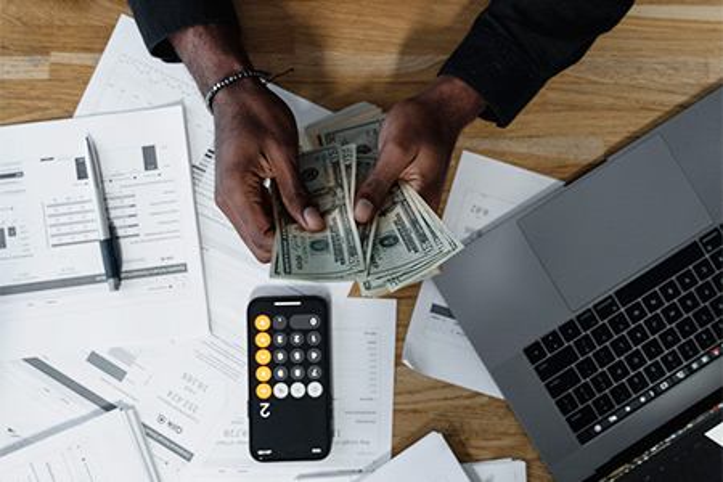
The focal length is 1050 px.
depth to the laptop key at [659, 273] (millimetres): 939
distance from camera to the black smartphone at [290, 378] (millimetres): 934
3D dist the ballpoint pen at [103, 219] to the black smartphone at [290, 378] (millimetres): 219
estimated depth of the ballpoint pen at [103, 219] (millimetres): 937
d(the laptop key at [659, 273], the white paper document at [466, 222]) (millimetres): 179
